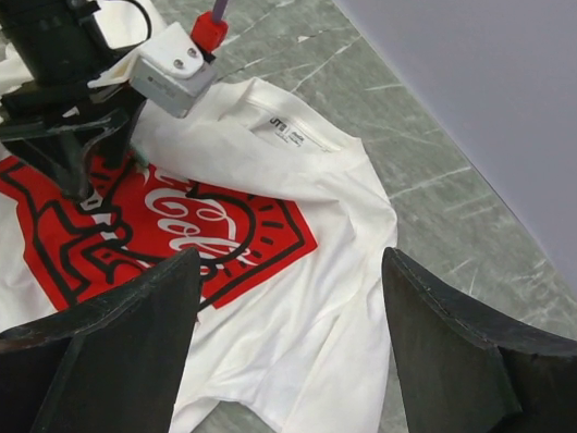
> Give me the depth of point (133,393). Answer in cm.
9.4 centimeters
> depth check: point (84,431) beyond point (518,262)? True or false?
False
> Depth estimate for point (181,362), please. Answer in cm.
12.8 centimeters
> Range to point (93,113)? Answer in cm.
29.1 centimeters
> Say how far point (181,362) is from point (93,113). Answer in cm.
22.2 centimeters
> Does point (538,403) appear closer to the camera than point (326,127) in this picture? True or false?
True
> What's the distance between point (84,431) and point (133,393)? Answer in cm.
1.9 centimeters
